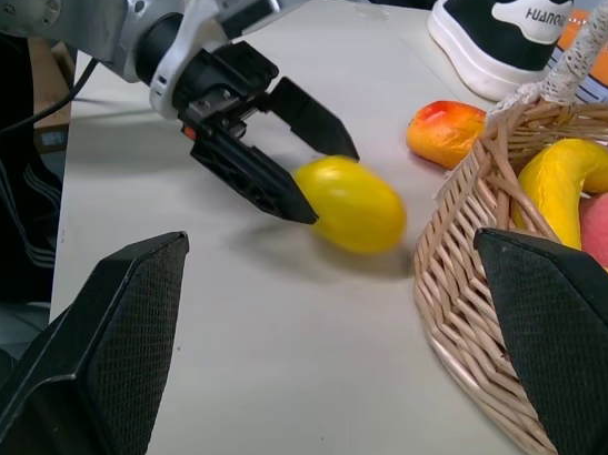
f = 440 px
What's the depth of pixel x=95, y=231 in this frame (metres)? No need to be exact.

0.25

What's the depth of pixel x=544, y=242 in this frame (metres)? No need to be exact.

0.09

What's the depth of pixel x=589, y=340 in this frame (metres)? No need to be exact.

0.07

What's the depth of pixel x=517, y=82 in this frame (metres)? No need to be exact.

0.50

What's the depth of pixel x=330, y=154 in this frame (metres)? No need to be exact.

0.30

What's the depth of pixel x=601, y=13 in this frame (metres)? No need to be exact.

0.23

